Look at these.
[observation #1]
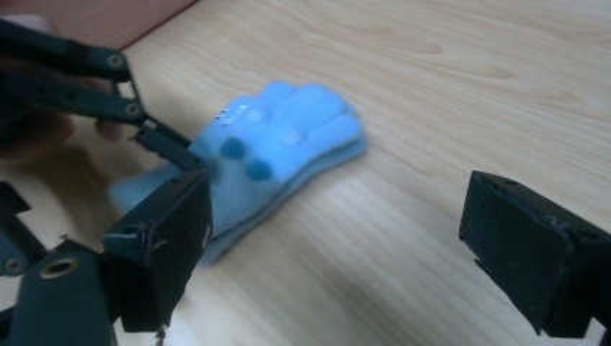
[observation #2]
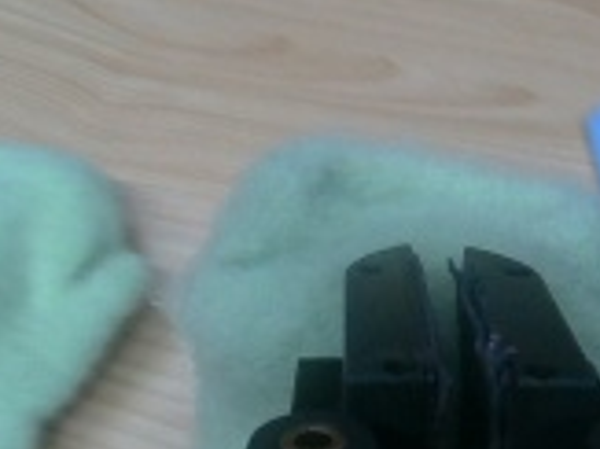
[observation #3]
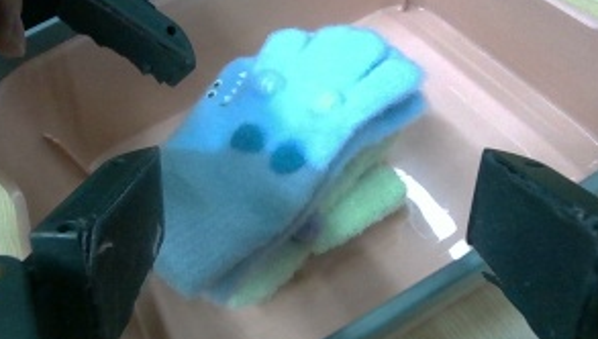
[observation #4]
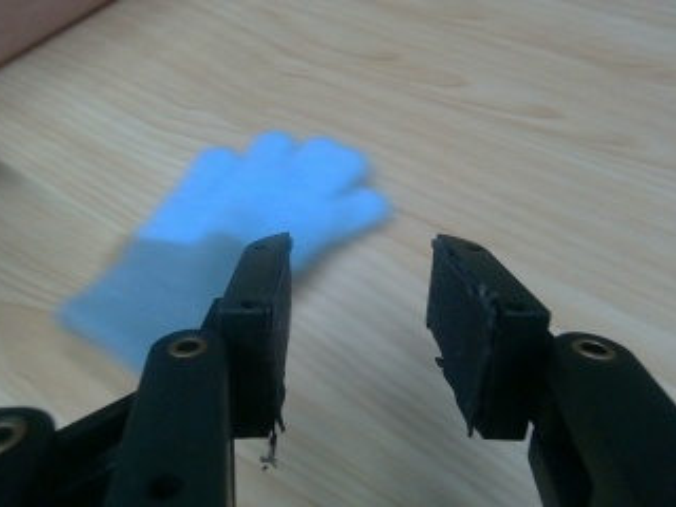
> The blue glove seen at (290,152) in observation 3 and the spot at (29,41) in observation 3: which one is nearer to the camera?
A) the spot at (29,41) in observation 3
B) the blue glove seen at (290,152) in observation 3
B) the blue glove seen at (290,152) in observation 3
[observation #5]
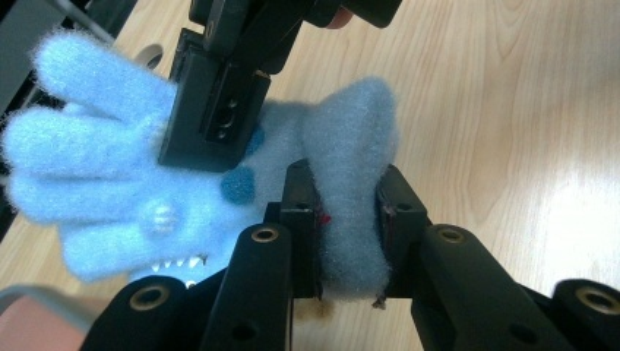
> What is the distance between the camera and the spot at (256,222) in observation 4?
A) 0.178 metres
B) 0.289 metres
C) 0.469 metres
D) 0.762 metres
A) 0.178 metres
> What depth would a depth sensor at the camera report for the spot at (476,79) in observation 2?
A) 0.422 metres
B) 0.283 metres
B) 0.283 metres
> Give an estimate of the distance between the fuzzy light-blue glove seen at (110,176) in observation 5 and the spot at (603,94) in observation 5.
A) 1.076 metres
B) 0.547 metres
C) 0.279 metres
C) 0.279 metres
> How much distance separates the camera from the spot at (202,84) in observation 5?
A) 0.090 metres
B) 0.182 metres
A) 0.090 metres
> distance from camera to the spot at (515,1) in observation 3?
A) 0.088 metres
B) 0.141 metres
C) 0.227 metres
C) 0.227 metres
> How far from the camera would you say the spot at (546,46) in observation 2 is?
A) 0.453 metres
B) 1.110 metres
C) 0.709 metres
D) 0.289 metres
D) 0.289 metres
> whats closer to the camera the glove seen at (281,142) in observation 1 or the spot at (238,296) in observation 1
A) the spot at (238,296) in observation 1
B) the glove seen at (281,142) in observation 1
A) the spot at (238,296) in observation 1
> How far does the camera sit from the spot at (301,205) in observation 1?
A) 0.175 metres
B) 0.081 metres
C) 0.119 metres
A) 0.175 metres
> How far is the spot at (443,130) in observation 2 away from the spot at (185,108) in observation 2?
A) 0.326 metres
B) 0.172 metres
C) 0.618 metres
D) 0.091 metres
D) 0.091 metres
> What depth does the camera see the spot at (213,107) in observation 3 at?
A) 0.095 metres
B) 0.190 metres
B) 0.190 metres
